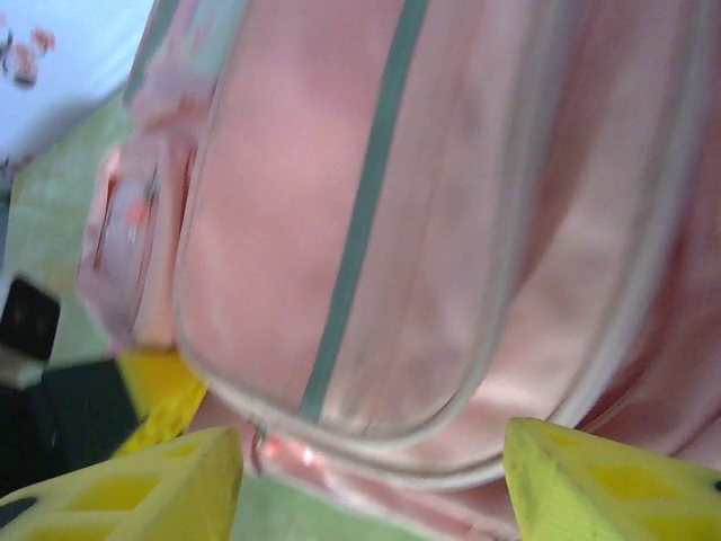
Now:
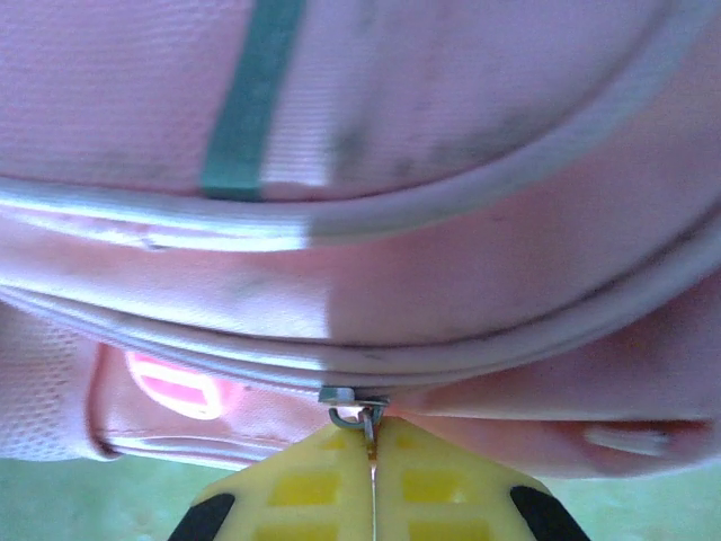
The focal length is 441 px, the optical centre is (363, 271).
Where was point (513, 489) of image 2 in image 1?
on the gripper
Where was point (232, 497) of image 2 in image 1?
on the gripper
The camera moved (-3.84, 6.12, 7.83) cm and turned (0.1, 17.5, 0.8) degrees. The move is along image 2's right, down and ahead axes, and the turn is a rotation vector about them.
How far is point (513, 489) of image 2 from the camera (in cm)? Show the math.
In image 1: it moves with the camera, so can't triangulate
Estimated depth ~ 6.3 cm
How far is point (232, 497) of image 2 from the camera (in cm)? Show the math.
In image 1: it moves with the camera, so can't triangulate
Estimated depth ~ 6.3 cm
